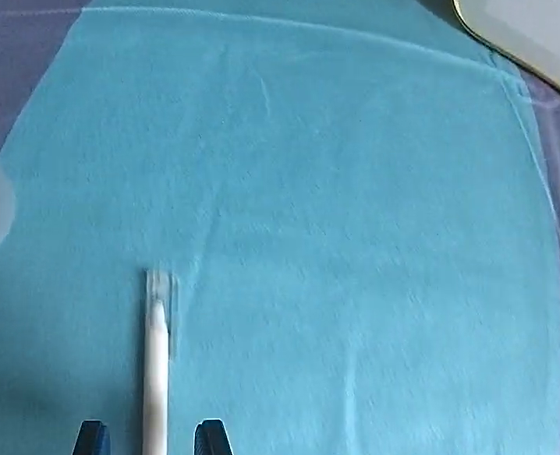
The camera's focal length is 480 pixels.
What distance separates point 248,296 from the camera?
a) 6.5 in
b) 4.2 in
a
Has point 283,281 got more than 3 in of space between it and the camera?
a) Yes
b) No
a
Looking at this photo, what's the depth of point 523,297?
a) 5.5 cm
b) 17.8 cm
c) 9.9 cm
b
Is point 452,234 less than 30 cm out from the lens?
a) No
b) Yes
b
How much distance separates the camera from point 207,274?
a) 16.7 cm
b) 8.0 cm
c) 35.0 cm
a
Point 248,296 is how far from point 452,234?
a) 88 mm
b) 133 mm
a
